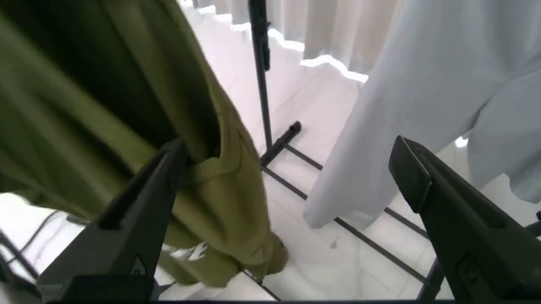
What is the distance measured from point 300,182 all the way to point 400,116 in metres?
0.684

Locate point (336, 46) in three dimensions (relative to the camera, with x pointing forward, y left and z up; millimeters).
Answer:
(1347, -335, 523)

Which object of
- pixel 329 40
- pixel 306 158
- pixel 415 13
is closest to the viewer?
pixel 415 13

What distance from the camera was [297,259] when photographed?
3.002 ft

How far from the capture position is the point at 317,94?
132.0cm

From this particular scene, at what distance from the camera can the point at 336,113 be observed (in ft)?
4.093

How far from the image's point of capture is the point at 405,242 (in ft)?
3.003

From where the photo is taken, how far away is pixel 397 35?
1.017ft

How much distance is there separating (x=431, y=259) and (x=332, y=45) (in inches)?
40.70

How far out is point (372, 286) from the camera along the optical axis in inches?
33.49

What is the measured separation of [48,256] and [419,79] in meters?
1.234

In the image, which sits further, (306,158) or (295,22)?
(295,22)

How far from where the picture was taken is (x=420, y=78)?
0.355m

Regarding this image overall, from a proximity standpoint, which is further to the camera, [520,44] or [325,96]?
[325,96]

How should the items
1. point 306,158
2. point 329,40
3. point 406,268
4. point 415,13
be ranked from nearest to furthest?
1. point 415,13
2. point 406,268
3. point 306,158
4. point 329,40

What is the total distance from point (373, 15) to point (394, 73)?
91.9 centimetres

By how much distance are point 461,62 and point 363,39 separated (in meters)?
0.962

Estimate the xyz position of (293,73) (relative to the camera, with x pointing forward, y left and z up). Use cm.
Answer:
(140.5, -12.7, 40.0)

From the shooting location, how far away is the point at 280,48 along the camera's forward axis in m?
1.511

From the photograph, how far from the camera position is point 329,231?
95.5cm

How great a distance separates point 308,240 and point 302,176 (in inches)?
9.81

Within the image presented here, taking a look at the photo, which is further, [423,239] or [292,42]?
[292,42]

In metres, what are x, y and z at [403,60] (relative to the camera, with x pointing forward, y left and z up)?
(0.333, -0.165, 0.112)
